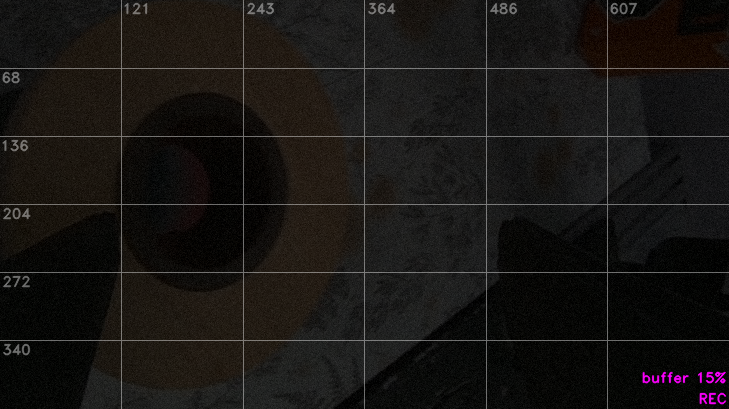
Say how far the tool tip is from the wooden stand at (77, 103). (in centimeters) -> about 7.6 centimetres
